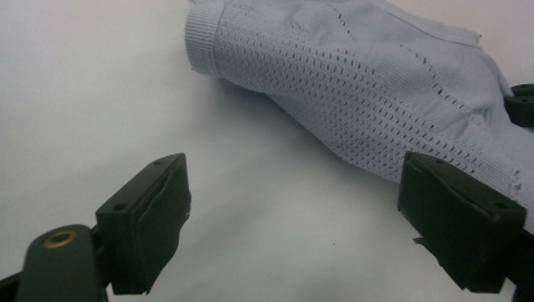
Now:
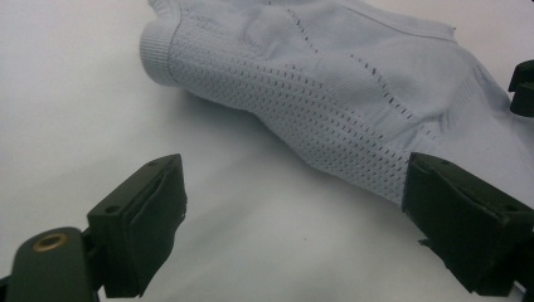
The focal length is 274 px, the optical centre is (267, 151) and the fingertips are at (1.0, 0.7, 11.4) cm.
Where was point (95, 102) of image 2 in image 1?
[128, 97]
